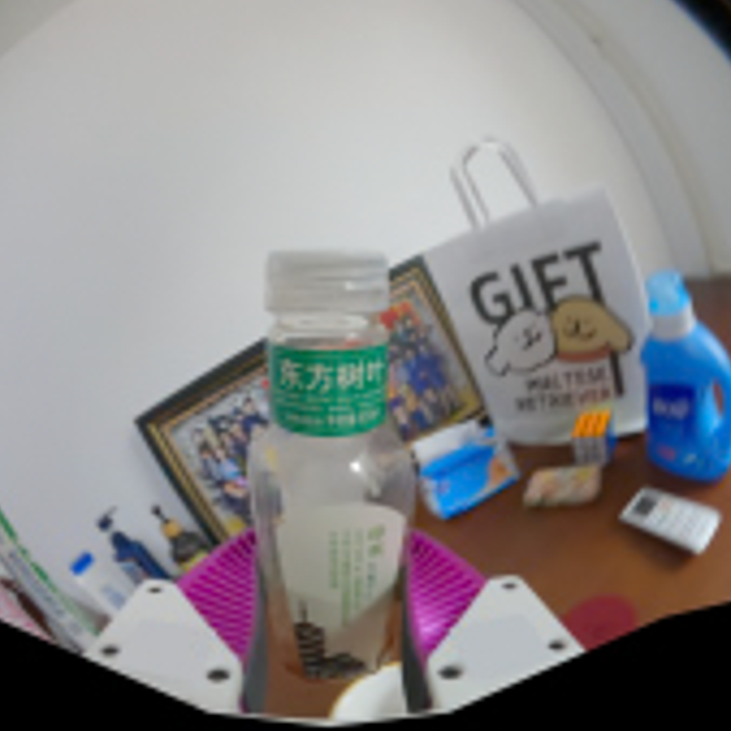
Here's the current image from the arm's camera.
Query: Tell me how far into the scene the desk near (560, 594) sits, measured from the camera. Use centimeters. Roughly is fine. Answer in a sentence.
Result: The desk near (560, 594) has a depth from the camera of 30 centimeters.
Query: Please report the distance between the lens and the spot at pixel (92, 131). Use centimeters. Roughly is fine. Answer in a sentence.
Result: Looking through the camera, the spot at pixel (92, 131) is about 54 centimeters away.
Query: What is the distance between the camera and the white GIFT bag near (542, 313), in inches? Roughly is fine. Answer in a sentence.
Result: From where the picture was taken, the white GIFT bag near (542, 313) is about 18 inches away.
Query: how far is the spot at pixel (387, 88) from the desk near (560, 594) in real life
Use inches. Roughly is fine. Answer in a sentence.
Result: distance from the desk near (560, 594) to the spot at pixel (387, 88) is roughly 39 inches
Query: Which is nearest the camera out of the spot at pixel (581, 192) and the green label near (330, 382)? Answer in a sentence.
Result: Checking the spot at pixel (581, 192) against the green label near (330, 382), the one with less depth is the green label near (330, 382).
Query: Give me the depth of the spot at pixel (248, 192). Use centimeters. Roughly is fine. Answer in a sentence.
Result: From the lens, the spot at pixel (248, 192) is about 65 centimeters away.
